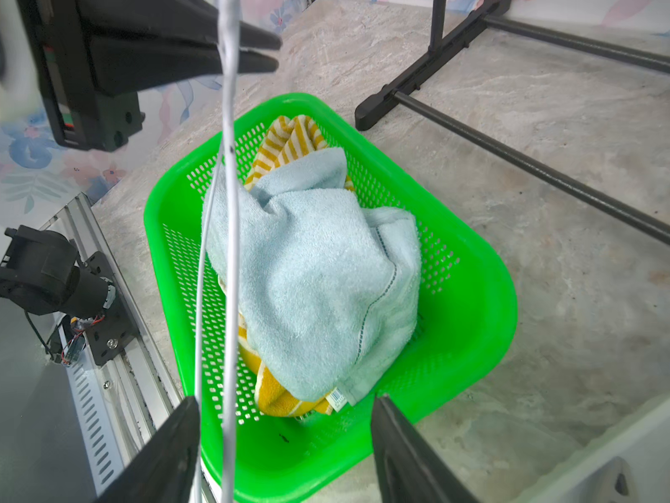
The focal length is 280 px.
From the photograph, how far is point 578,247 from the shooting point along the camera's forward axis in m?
0.323

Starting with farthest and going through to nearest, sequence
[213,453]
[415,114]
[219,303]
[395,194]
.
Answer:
[415,114] → [219,303] → [395,194] → [213,453]

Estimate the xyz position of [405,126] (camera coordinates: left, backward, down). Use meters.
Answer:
(-0.101, -0.441, -0.173)

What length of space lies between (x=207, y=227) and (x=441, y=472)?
261 mm

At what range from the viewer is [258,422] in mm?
257

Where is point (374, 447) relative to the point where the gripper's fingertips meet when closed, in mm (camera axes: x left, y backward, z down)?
(-27, -2, 9)

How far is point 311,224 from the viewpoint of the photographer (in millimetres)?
258

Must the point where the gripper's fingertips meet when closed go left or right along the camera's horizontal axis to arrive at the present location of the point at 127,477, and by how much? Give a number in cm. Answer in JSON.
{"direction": "left", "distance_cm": 3.2}

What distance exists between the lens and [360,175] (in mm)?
319

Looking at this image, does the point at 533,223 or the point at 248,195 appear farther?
the point at 533,223

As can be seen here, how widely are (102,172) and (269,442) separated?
64.9 cm

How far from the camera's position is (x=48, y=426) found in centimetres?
32.1

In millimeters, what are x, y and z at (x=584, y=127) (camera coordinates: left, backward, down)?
(-291, -385, -137)

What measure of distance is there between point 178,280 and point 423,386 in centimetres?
25.1

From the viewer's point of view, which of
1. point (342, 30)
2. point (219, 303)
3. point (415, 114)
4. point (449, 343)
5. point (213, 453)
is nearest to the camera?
point (213, 453)

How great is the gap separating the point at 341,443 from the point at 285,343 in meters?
0.077

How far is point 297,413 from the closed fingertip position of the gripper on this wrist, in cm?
20.3

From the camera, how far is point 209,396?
224 millimetres

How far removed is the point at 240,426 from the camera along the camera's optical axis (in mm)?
235

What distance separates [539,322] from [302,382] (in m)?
0.230

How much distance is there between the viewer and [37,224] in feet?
1.703

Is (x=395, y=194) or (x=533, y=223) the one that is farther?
(x=533, y=223)

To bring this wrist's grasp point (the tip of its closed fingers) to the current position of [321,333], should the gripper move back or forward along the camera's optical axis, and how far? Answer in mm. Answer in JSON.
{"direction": "forward", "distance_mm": 150}

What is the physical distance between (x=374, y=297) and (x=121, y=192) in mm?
569

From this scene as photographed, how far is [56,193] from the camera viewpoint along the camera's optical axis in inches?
20.37

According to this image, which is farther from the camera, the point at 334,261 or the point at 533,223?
the point at 533,223

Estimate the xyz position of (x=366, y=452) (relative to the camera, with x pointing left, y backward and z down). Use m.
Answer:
(-0.019, -0.187, 0.121)
